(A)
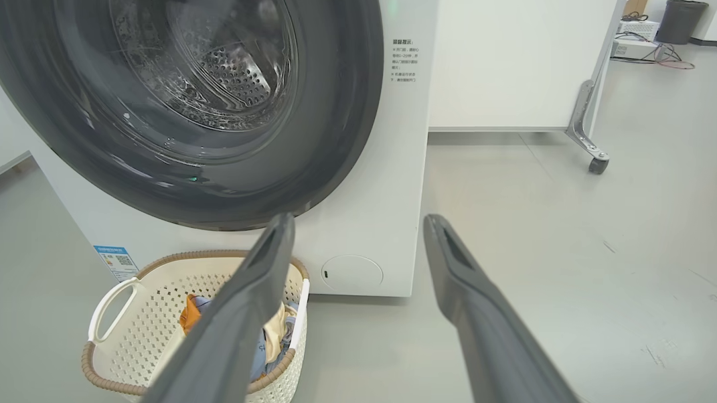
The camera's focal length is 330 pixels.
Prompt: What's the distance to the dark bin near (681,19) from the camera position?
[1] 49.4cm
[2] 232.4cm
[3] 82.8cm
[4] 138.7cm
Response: 2

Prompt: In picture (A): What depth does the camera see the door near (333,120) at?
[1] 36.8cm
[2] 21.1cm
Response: 1

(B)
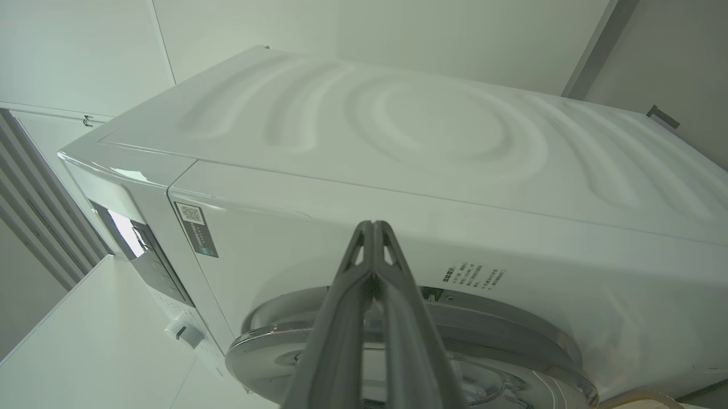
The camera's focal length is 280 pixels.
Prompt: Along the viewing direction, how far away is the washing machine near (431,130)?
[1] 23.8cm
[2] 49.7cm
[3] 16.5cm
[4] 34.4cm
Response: 4

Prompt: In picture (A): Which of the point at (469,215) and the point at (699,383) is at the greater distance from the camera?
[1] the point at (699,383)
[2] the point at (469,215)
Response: 2

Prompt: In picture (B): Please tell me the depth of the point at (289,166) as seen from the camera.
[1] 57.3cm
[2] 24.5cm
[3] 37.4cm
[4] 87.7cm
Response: 2

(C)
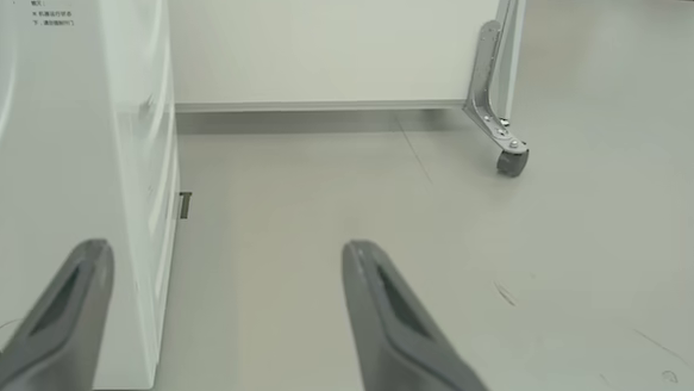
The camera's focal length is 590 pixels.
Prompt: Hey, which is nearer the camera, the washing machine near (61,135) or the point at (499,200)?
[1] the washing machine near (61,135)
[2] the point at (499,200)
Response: 1

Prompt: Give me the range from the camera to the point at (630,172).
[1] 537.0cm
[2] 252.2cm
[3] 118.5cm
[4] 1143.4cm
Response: 3

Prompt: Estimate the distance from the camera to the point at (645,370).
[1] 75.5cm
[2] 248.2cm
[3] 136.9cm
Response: 1

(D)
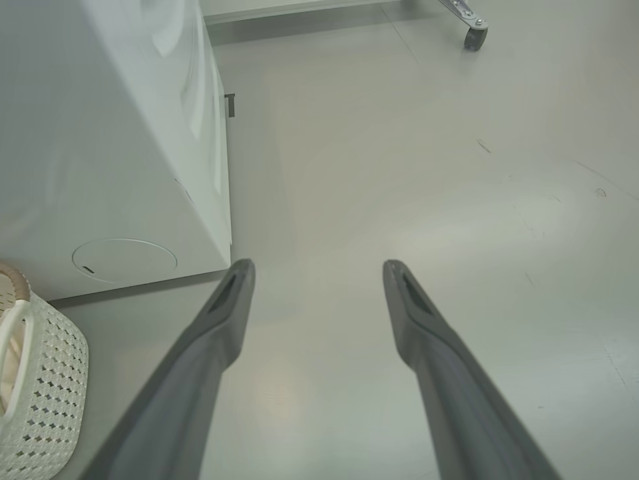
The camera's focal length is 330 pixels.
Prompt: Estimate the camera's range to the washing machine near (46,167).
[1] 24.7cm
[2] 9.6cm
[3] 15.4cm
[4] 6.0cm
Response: 1

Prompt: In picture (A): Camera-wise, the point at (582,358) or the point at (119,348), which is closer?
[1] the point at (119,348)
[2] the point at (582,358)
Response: 1

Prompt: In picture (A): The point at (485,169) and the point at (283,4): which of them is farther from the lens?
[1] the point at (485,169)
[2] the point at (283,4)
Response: 1

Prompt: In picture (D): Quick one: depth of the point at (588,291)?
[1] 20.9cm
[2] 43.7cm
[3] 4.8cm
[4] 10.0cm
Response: 2

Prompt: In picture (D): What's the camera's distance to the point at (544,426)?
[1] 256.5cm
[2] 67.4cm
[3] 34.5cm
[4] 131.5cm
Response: 3

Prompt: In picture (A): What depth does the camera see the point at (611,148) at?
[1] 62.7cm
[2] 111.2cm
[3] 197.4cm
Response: 2

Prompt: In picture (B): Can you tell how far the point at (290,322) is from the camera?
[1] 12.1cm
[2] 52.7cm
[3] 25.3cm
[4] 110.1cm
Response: 3

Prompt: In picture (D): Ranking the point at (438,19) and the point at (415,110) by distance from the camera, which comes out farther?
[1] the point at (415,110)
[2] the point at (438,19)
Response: 2

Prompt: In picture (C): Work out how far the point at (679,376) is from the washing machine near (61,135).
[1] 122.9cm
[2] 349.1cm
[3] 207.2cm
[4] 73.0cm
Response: 4

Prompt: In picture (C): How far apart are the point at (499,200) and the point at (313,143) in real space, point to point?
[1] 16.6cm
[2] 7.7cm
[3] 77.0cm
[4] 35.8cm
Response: 4

